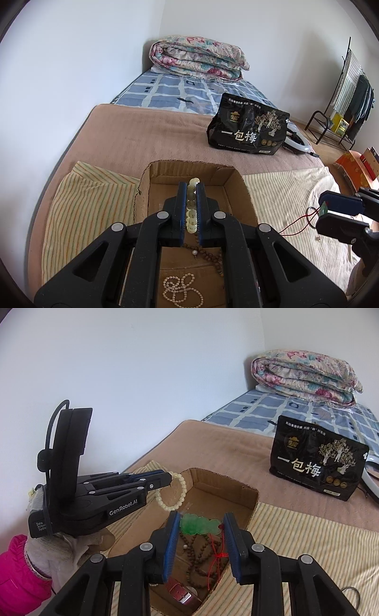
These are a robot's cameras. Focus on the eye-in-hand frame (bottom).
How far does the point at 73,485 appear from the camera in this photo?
0.113 meters

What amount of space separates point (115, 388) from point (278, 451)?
465 mm

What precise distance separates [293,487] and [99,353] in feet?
1.996

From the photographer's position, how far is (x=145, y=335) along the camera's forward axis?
1.338 ft

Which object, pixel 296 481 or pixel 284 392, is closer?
pixel 296 481

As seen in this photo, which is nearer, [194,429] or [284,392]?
[194,429]

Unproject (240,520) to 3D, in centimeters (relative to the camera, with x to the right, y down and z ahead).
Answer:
(9.8, 11.3, 29.9)

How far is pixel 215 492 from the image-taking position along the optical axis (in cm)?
35.6

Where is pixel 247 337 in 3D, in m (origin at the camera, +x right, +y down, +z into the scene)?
(0.377, -0.858, 0.856)

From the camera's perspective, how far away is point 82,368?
31.8 centimetres

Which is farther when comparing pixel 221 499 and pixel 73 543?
pixel 221 499

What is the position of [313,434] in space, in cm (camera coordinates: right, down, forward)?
(26.4, -6.4, 28.2)

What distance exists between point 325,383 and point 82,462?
121.0cm

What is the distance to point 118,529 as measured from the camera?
1.101 ft

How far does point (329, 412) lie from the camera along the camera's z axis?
0.654 metres

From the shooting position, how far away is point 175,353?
20.69 inches

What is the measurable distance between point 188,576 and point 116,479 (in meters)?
0.193

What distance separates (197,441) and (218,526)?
46.2 centimetres

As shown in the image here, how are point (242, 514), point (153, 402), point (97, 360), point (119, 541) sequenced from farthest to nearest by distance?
1. point (153, 402)
2. point (97, 360)
3. point (242, 514)
4. point (119, 541)

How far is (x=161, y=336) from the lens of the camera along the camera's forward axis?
0.450m

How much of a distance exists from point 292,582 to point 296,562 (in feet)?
0.035

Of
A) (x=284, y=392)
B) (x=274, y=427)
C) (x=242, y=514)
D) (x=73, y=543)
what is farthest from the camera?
(x=284, y=392)

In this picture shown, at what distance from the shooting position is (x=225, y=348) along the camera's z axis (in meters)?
0.730
